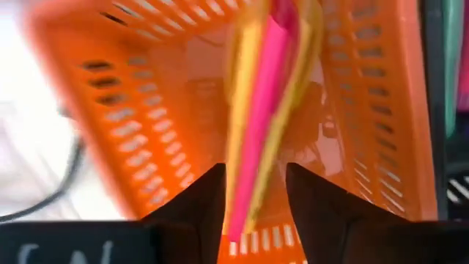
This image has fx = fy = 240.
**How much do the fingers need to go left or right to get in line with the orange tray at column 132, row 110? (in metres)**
left by 0.056 metres

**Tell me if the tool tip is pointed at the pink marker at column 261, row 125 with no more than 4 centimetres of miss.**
yes

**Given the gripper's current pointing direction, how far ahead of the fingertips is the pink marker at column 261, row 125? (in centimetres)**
1.2 centimetres

